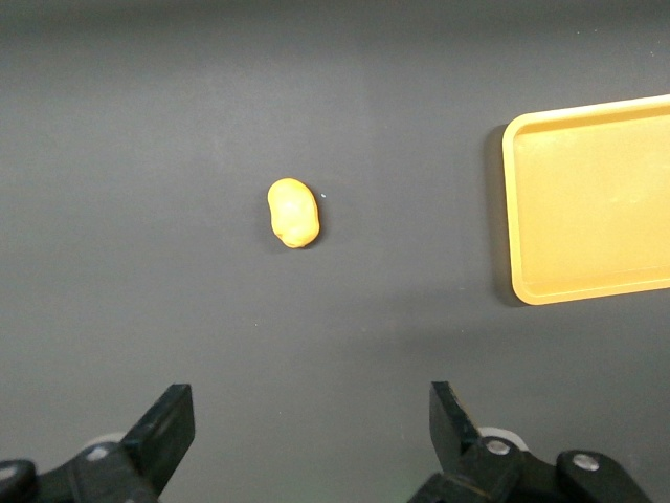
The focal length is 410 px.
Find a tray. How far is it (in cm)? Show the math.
Position in the image: (587, 168)
Edges: (585, 107), (598, 295)
Size in the image = √((598 − 585)² + (295 − 107)²) = 188 px
Actual size ≈ 26.0 cm
Distance from the camera = focal length × actual size / size in the image = 410 × 26.0 / 188 = 56.7 cm
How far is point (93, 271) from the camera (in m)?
0.592
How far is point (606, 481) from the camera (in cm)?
9.1
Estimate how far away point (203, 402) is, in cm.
62.2
